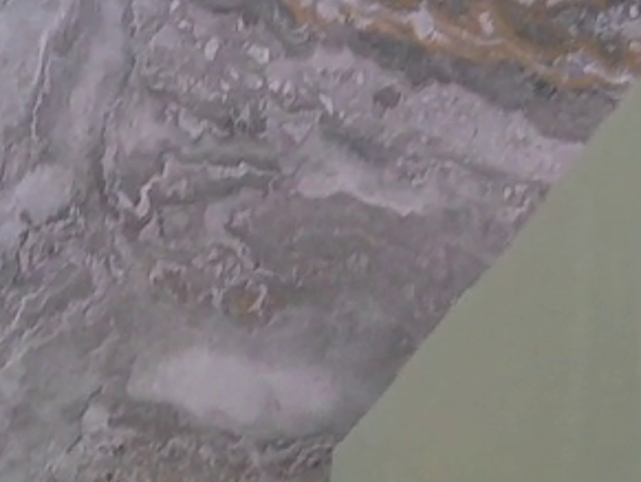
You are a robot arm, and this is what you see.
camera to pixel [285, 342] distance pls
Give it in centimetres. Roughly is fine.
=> approximately 14 centimeters
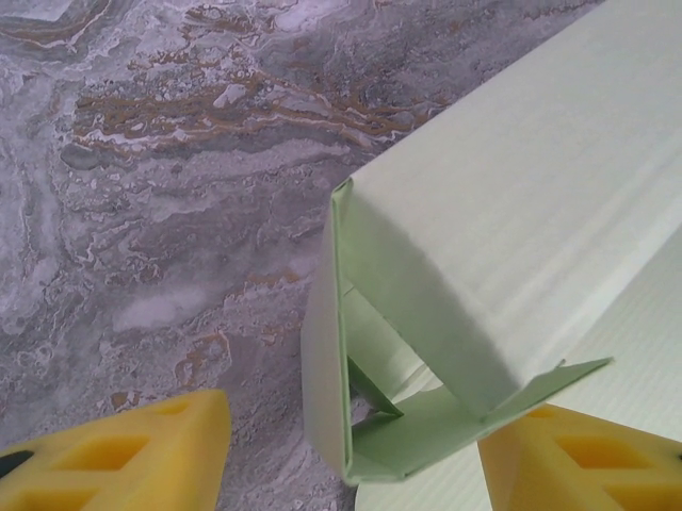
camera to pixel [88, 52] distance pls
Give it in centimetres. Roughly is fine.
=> approximately 18 centimeters
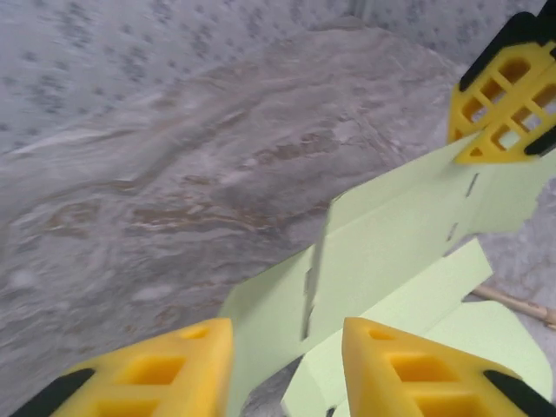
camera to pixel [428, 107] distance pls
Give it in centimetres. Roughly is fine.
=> approximately 53 centimeters
